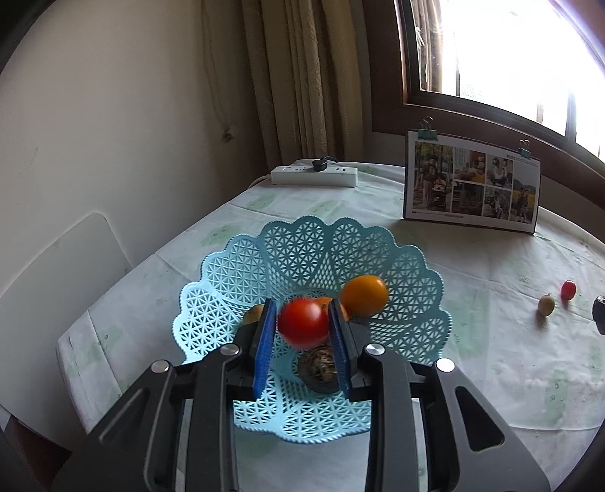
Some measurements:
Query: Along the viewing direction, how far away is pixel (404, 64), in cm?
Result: Approximately 54.7 cm.
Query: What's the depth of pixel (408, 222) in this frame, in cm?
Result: Approximately 33.3 cm.
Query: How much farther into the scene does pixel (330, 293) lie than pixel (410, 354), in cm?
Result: Approximately 9.3 cm.
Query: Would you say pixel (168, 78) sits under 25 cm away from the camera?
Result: No.
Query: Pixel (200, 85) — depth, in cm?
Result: Approximately 54.3 cm.
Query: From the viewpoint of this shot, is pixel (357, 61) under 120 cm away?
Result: Yes.
